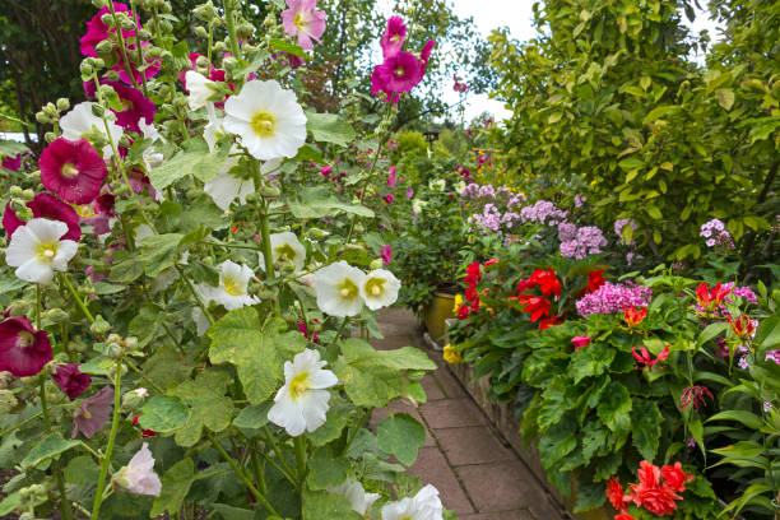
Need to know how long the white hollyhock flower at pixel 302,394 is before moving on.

11.5 cm

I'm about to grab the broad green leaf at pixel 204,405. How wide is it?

10.6 cm

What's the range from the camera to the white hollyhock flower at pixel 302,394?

93.3 cm

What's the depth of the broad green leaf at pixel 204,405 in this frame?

93.6 cm

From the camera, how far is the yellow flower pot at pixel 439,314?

366.8 cm

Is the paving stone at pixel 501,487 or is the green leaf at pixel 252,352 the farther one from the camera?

the paving stone

